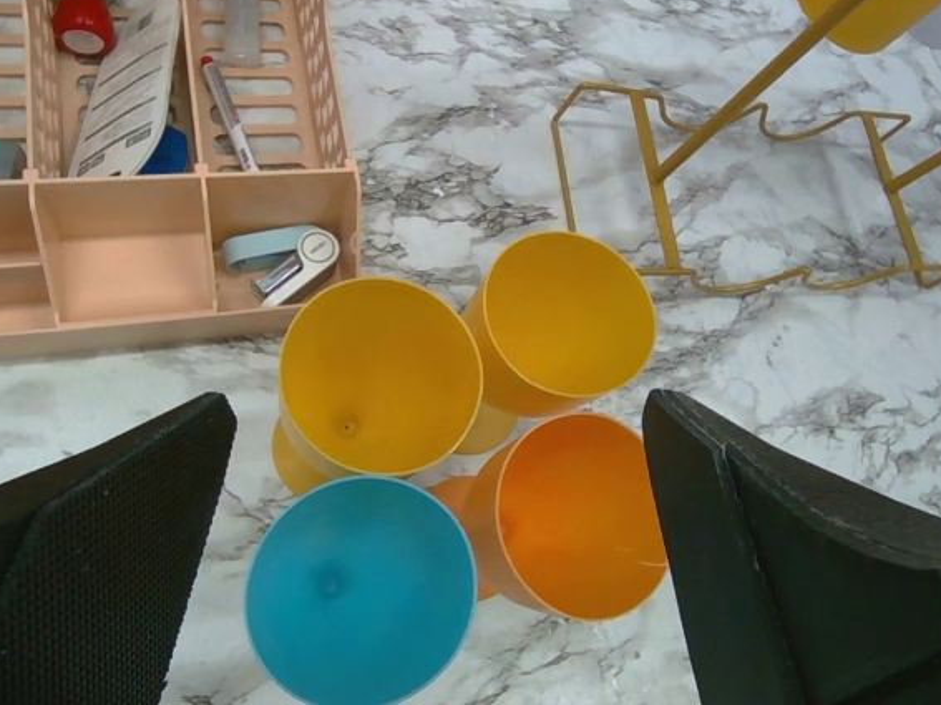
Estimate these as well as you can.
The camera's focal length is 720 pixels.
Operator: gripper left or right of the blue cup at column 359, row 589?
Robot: Right
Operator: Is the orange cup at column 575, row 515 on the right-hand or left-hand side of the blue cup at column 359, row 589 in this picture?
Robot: Right
